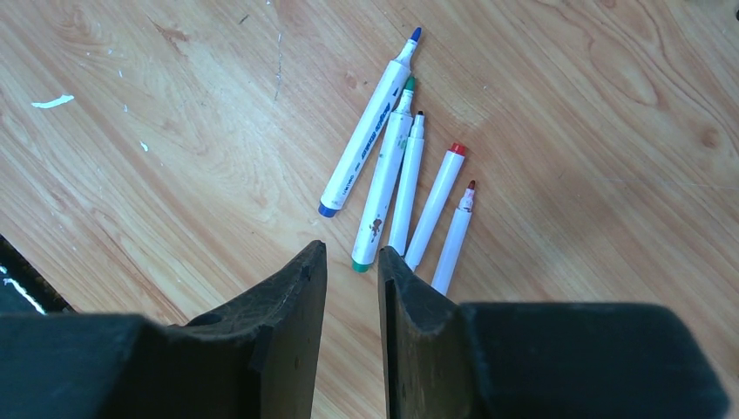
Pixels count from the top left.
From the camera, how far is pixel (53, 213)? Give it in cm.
26.1 cm

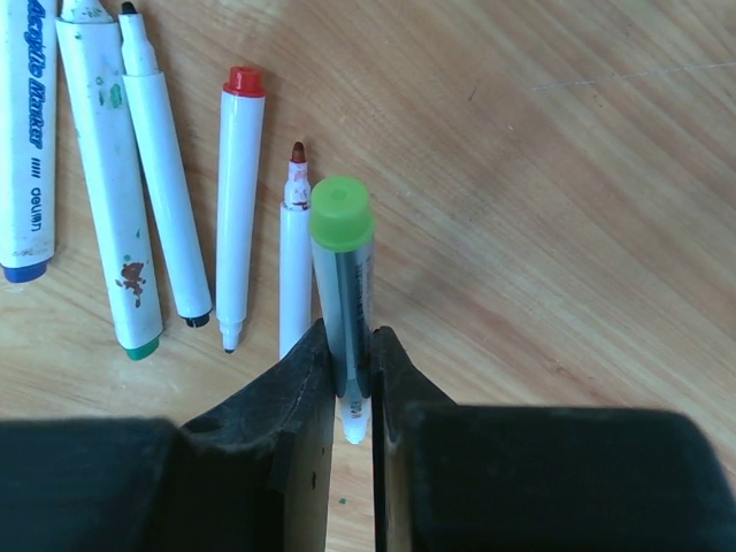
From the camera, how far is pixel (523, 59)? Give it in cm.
12.1 cm

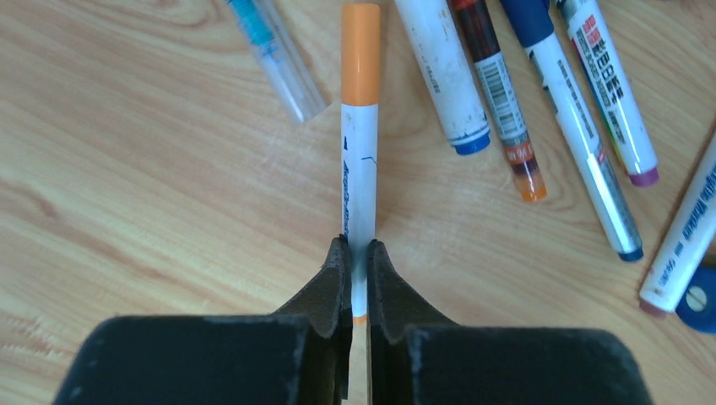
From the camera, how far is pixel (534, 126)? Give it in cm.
13.9 cm

